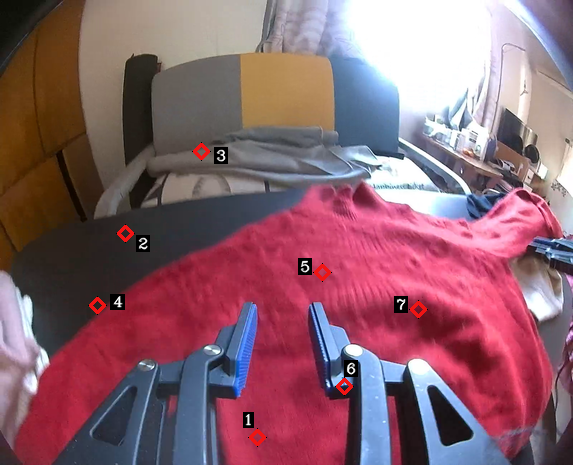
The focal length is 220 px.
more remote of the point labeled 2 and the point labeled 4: The point labeled 2.
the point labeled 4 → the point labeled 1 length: 26.4cm.
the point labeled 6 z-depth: 6.7cm.
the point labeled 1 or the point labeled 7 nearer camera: The point labeled 1.
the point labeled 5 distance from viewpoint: 24.8cm.
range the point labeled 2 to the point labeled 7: 46.3cm.
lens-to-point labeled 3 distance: 67.9cm.
